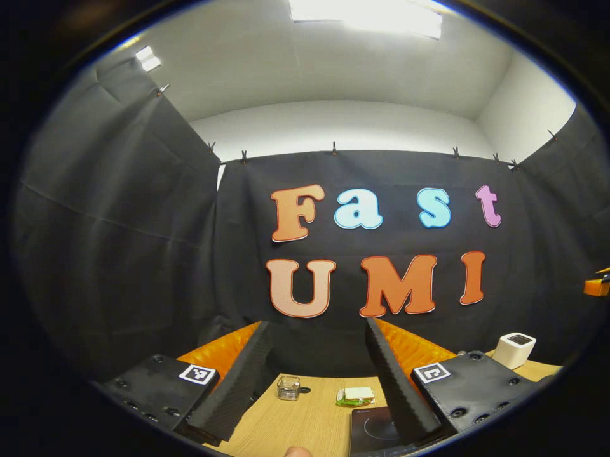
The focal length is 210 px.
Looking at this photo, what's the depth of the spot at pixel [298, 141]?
around 201.9 centimeters
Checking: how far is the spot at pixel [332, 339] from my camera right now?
around 76.1 centimeters
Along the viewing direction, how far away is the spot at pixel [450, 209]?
around 79.8 centimeters
